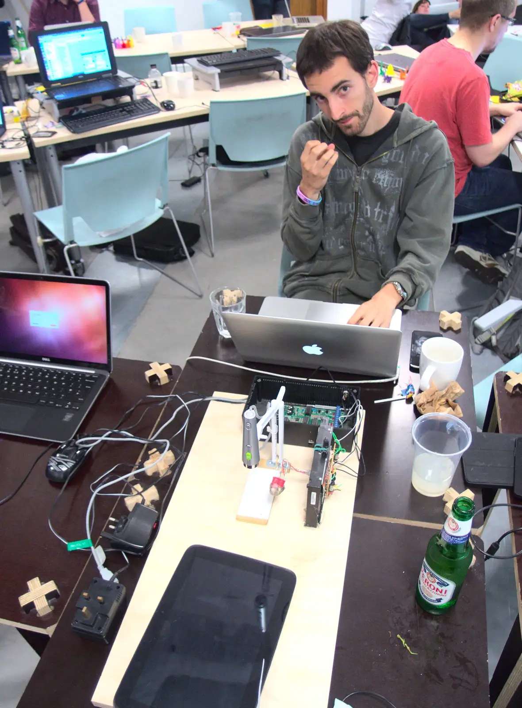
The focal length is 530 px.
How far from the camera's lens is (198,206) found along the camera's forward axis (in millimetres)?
3510

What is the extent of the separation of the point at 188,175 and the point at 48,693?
359 cm

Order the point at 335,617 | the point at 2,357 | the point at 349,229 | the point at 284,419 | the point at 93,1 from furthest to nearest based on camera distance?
the point at 93,1 > the point at 349,229 > the point at 2,357 > the point at 284,419 > the point at 335,617

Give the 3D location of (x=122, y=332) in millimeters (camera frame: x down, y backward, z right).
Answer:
(-102, -2561, -674)

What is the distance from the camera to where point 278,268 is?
2918mm

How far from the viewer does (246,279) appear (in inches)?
113

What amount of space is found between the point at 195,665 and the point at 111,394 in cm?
64

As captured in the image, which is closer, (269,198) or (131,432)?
(131,432)

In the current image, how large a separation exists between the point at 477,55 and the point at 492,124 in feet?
2.00

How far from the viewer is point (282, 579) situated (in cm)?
82

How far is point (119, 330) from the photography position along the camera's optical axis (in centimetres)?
257

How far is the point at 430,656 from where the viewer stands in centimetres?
74

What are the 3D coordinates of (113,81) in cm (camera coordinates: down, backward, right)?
(-148, -285, -80)

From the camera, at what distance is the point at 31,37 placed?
8.13 feet

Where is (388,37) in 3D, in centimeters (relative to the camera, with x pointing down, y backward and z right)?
(-268, -445, 108)

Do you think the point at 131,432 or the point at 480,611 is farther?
the point at 131,432

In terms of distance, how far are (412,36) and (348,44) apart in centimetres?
381

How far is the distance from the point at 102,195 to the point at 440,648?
79.3 inches

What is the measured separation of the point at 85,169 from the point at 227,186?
1835 mm

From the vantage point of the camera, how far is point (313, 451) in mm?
961

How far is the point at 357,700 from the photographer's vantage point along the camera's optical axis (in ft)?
2.32

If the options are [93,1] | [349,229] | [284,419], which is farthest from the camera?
[93,1]

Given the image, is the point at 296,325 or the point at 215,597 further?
the point at 296,325
